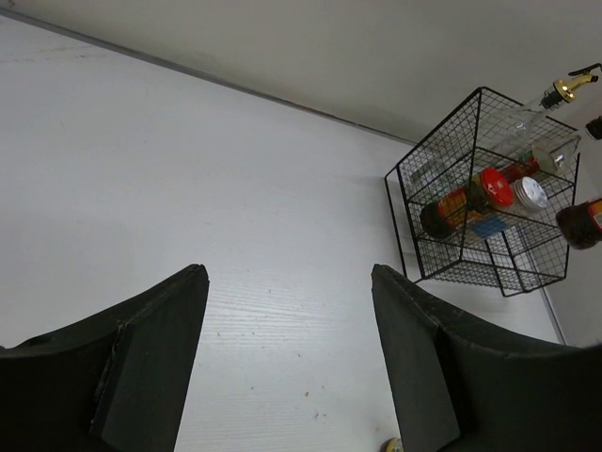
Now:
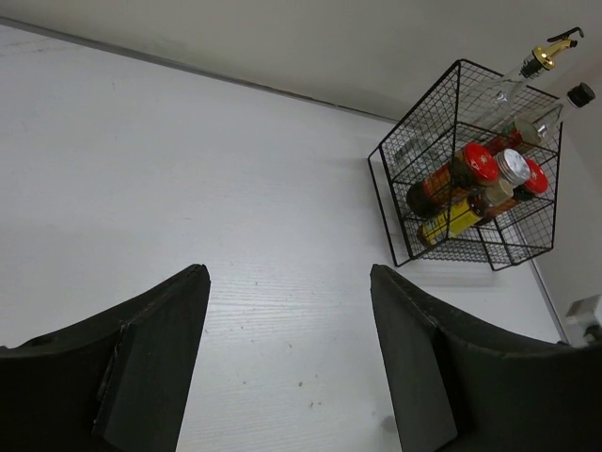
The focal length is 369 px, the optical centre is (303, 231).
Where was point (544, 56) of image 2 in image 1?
[565, 88]
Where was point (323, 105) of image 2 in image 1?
[343, 123]
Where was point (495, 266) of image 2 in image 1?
[506, 291]
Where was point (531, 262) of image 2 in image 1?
[543, 290]
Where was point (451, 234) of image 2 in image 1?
[464, 257]
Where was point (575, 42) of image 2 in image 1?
[596, 77]
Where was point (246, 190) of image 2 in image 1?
[266, 200]
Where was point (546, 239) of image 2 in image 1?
[558, 268]
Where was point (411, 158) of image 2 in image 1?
[428, 180]
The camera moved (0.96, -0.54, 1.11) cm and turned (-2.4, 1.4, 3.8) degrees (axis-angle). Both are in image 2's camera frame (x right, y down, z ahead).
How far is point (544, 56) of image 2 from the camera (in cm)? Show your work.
Match in image 1: (565, 88)
Lens distortion: small
With the camera's turn undone = (565, 88) rotated by (2.4, -1.4, -3.8) degrees = (546, 56)
Disparity in x = 546 - 544 = 2 px, too small to triangulate
Estimated depth ≈ 46.1 cm
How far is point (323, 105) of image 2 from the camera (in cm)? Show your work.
Match in image 1: (343, 123)
Lens distortion: small
With the camera's turn undone = (343, 123) rotated by (2.4, -1.4, -3.8) degrees = (327, 104)
Disparity in x = 327 - 323 = 4 px, too small to triangulate
Estimated depth ≈ 69.7 cm
